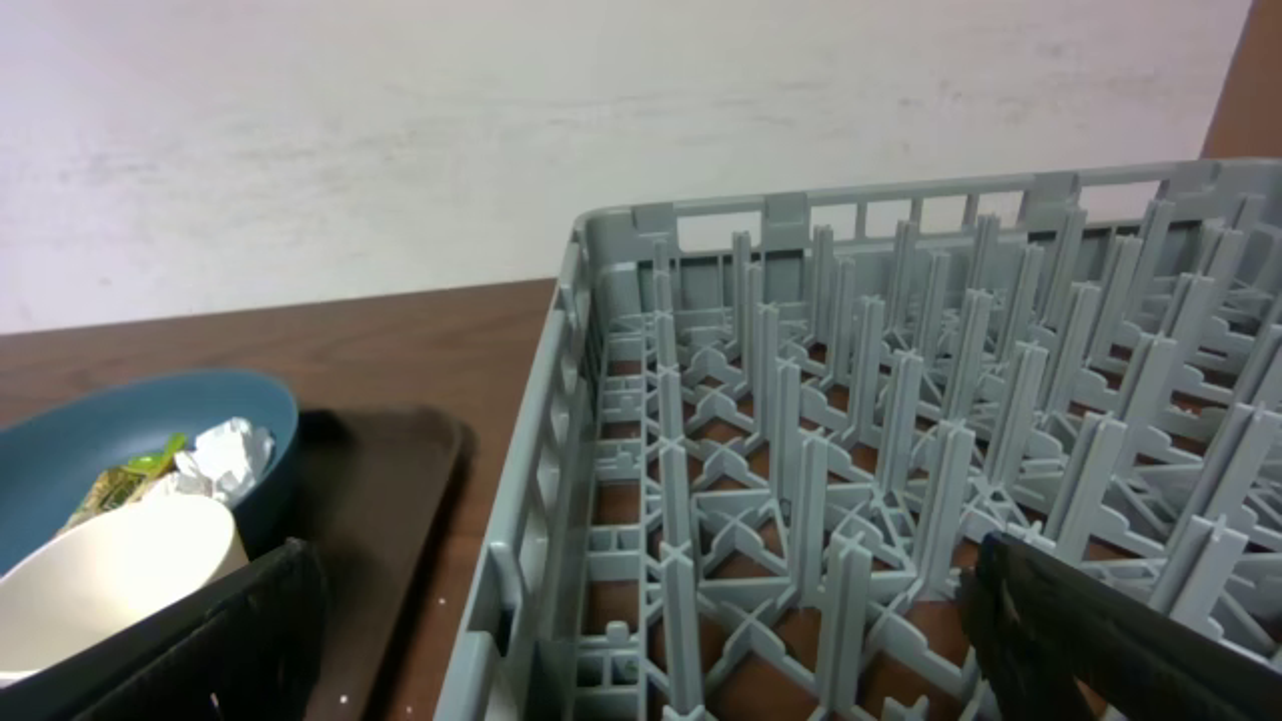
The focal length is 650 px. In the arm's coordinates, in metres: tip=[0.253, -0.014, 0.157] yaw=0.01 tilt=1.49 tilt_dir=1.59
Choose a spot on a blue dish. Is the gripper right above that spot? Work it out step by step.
Blue dish: pixel (117, 423)
Spot straight below the gripper: below the image
Gap right in the image ≈ -0.332 m
Gap up in the image ≈ 0.256 m
Image right, in the arm's axes = (cos(yaw), sin(yaw)) = (cos(0.01), sin(0.01)) = (1.000, 0.010)
Image up, in the arm's axes = (-sin(yaw), cos(yaw)) = (-0.010, 1.000)
Move = gap right × image right + gap up × image up = -0.332 × (1.000, 0.010) + 0.256 × (-0.010, 1.000) = (-0.335, 0.253) m
Goal = tip + move = (0.253, -0.014) + (-0.335, 0.253) = (-0.082, 0.239) m
Distance to move = √((-0.335)² + 0.253²) = 0.420 m
Lined up (within 0.02 m)? 0.420 ≥ 0.02, so no
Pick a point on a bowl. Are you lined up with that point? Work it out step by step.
Bowl: pixel (141, 557)
Spot straight below the gripper: below the image
Gap right in the image ≈ -0.194 m
Gap up in the image ≈ 0.105 m
Image right, in the arm's axes = (cos(yaw), sin(yaw)) = (cos(0.01), sin(0.01)) = (1.000, 0.010)
Image up, in the arm's axes = (-sin(yaw), cos(yaw)) = (-0.010, 1.000)
Move = gap right × image right + gap up × image up = -0.194 × (1.000, 0.010) + 0.105 × (-0.010, 1.000) = (-0.195, 0.103) m
Goal = tip + move = (0.253, -0.014) + (-0.195, 0.103) = (0.058, 0.089) m
Distance to move = √((-0.195)² + 0.103²) = 0.221 m
Lined up (within 0.02 m)? 0.221 ≥ 0.02, so no
